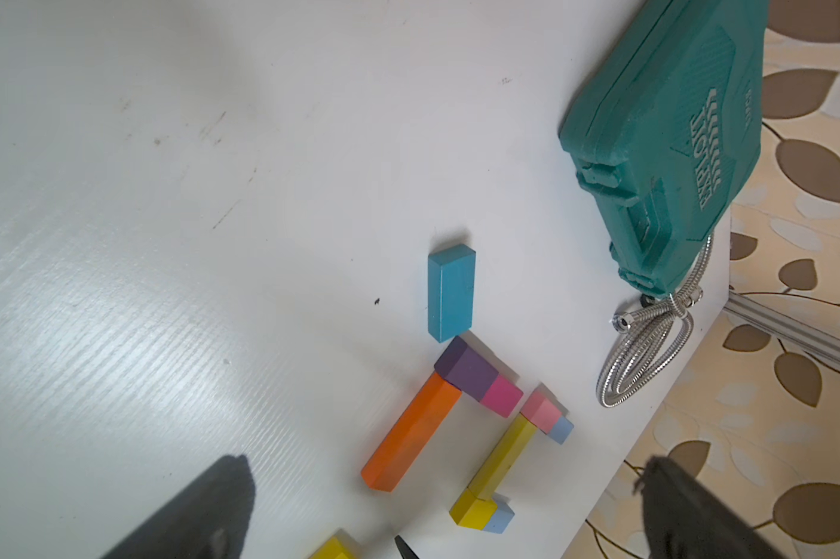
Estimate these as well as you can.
Prompt: Figure out the length of the teal block @ <450, 263>.
Response: 0.061 m

Prompt: Do you know how wide the teal block @ <450, 263> is?
Response: 0.032 m

Prompt: how far away is the long orange block @ <390, 462> from the pink block @ <502, 397>
Response: 0.112 m

Prompt: Determine the distance from the yellow block @ <517, 435> to the teal block @ <450, 263>.
Response: 0.240 m

